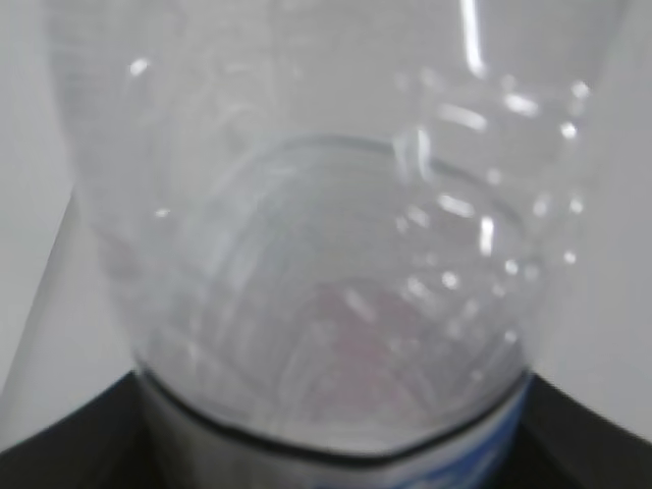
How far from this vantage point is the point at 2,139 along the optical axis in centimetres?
20.8
